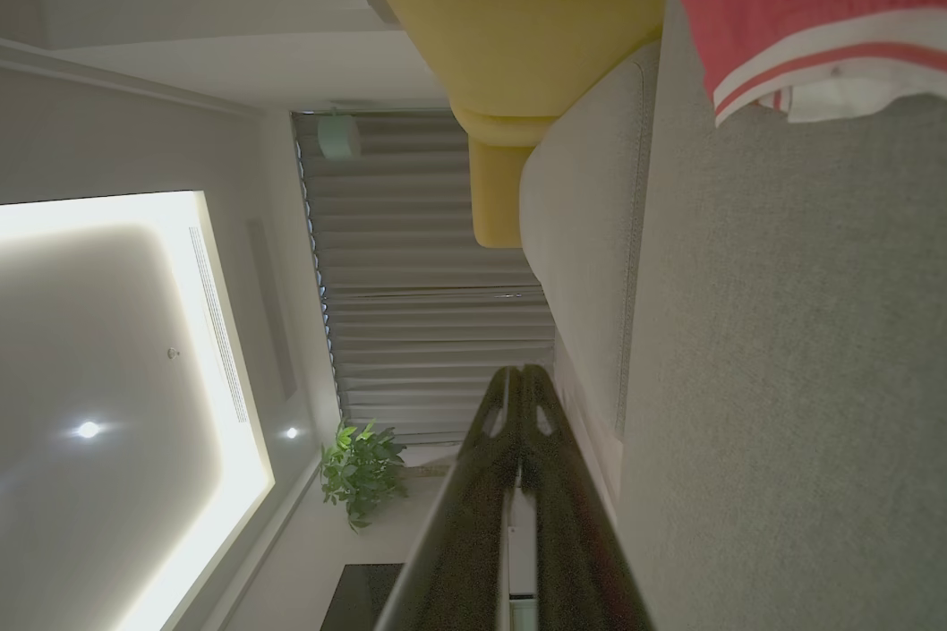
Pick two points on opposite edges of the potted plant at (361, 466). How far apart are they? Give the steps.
Physical span ≈ 69.8 cm
Edges: (360, 433), (365, 526)
Apparent span = √((365 - 360)² + (526 - 433)²) = 93 px
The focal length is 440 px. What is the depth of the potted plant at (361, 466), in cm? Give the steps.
Distance = focal length × physical span / apparent span = 440 × 69.8 / 93 = 330.2 cm
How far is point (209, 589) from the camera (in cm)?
267.6
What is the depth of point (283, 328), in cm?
361.0
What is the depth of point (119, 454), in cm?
220.1
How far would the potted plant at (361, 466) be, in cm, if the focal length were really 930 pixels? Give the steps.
Distance = focal length × physical span / apparent span = 930 × 69.8 / 93 = 698.0 cm
